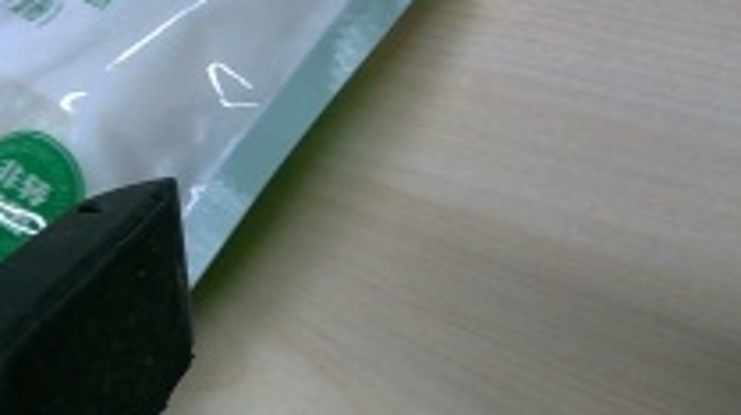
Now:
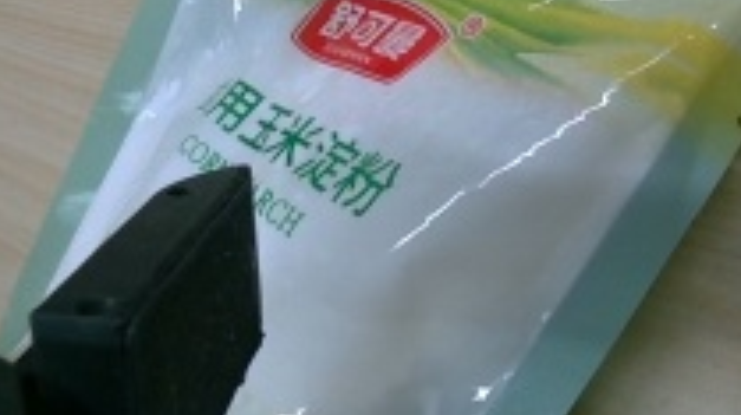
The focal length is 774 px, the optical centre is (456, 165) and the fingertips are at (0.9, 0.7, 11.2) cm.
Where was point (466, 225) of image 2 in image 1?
out of view
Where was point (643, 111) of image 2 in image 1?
out of view
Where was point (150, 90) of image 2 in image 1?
out of view
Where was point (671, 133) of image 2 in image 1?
out of view
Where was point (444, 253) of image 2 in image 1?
[223, 15]
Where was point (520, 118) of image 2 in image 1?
out of view
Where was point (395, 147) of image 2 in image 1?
out of view
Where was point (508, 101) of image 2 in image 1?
out of view
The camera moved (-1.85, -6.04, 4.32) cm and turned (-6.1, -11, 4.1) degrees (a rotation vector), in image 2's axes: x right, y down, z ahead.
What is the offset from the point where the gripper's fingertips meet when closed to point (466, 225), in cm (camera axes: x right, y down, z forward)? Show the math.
In image 1: out of view, so can't triangulate
Depth by eye ≈ 12.2 cm
Right of the camera = (x - centre x) * depth / focal length = (466 - 456) * 12.2 / 774 = 0.2 cm
Down from the camera = (y - centre y) * depth / focal length = (225 - 165) * 12.2 / 774 = 0.9 cm
From the fingertips = (right, down, depth) - fingertips = (0.2, 0.9, 12.2) - (0.9, 0.7, 11.2) = (-0.7, 0.2, 1.0) cm
Is that point where the fingertips would close? maybe
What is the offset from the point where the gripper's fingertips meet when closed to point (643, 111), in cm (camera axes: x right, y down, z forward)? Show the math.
In image 1: out of view, so can't triangulate
Depth by eye ≈ 11.8 cm
Right of the camera = (x - centre x) * depth / focal length = (643 - 456) * 11.8 / 774 = 2.9 cm
Down from the camera = (y - centre y) * depth / focal length = (111 - 165) * 11.8 / 774 = -0.8 cm
From the fingertips = (right, down, depth) - fingertips = (2.9, -0.8, 11.8) - (0.9, 0.7, 11.2) = (2.0, -1.5, 0.6) cm
Is that point where the fingertips would close? maybe
